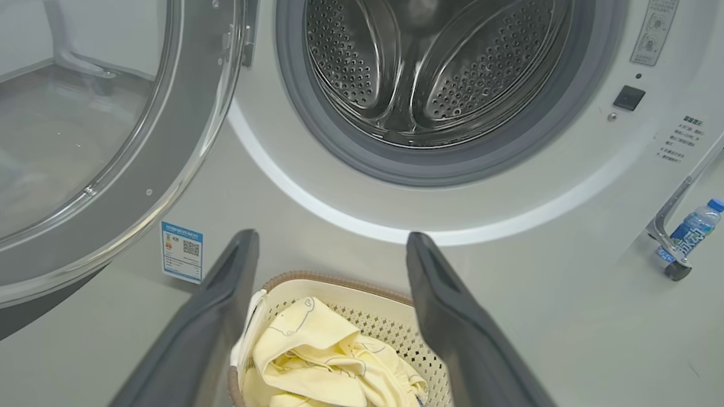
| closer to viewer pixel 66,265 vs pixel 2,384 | pixel 66,265 |
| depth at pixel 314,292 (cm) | 54 |
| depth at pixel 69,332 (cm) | 51 |
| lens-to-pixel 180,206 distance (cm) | 52 |
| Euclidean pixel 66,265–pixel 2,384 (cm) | 41 |
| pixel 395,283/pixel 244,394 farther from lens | pixel 395,283 |
